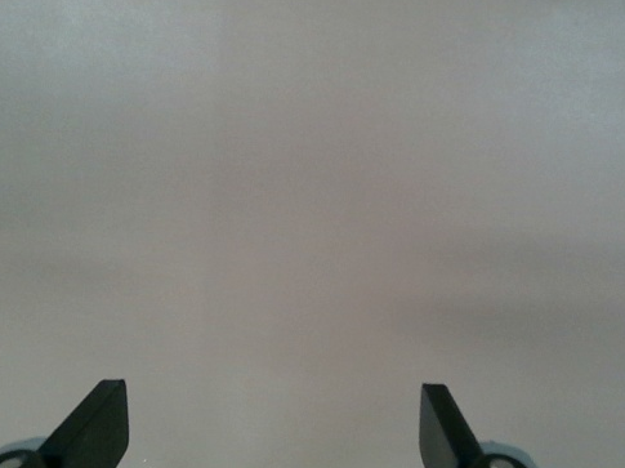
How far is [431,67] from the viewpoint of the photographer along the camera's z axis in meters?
0.55

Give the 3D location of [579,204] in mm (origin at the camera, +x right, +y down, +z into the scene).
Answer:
(315, -35, 584)

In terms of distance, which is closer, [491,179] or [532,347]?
[491,179]

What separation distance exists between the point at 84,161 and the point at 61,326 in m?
0.22

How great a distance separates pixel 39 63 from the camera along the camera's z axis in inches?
22.00

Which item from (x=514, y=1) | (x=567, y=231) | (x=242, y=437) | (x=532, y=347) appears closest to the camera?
(x=514, y=1)

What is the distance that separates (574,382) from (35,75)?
756 millimetres

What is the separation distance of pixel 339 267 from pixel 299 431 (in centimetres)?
23.3

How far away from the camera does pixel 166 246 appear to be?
0.61 m

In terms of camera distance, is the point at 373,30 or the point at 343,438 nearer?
the point at 373,30

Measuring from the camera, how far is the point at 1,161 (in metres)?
0.59

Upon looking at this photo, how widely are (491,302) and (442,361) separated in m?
0.10

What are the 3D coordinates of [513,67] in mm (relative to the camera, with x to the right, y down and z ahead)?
(225, -186, 548)

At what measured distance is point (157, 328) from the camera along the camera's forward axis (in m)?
0.64

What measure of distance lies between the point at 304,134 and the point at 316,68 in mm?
75

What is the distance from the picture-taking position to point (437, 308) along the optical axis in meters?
0.62

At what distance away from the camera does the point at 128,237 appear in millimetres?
608

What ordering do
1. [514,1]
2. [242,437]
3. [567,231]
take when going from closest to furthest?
[514,1] < [567,231] < [242,437]

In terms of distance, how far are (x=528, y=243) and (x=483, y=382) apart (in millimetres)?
189

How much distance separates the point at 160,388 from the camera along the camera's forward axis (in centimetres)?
65.8

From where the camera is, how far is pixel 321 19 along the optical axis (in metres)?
0.54

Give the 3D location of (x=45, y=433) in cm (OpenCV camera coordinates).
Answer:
(-36.1, 27.0, 68.0)

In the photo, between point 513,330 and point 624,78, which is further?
point 513,330
